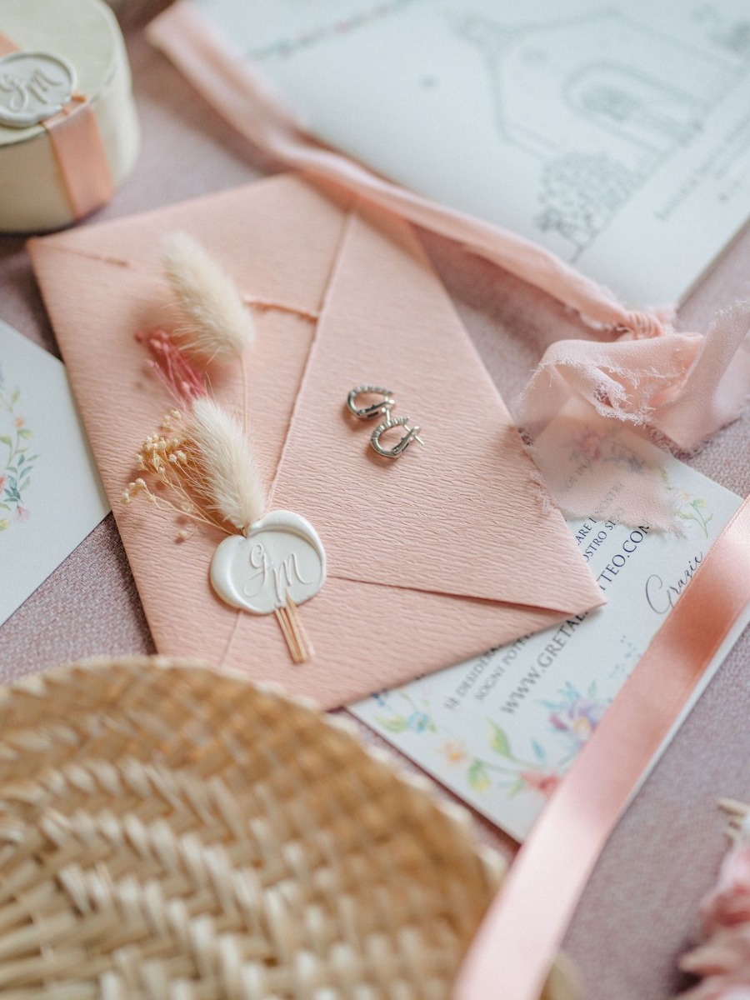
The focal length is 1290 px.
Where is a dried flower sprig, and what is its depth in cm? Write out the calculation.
Position in the image: (221, 452)
Edges: (167, 239), (296, 662)
Apparent size = √((296 − 167)² + (662 − 239)²) = 442 px
Physical size ≈ 10.7 cm
Depth = focal length × physical size ÷ apparent size = 1290 × 10.7 ÷ 442 = 31.2 cm
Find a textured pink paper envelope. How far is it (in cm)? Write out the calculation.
Position in the image: (370, 511)
Edges: (134, 219), (498, 643)
Apparent size = √((498 − 134)² + (643 − 219)²) = 559 px
Physical size ≈ 13.8 cm
Depth = focal length × physical size ÷ apparent size = 1290 × 13.8 ÷ 559 = 31.8 cm
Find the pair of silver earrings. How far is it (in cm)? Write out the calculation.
Position in the image: (384, 424)
Edges: (356, 386), (406, 448)
Apparent size = √((406 − 356)² + (448 − 386)²) = 80 px
Physical size ≈ 2.0 cm
Depth = focal length × physical size ÷ apparent size = 1290 × 2.0 ÷ 80 = 32.2 cm
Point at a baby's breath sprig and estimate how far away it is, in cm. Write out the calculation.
Position in the image: (172, 475)
Edges: (162, 421), (190, 536)
Apparent size = √((190 − 162)² + (536 − 421)²) = 118 px
Physical size ≈ 2.9 cm
Depth = focal length × physical size ÷ apparent size = 1290 × 2.9 ÷ 118 = 31.7 cm
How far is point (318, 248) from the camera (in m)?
0.350
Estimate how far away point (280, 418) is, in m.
0.323
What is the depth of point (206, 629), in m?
0.299
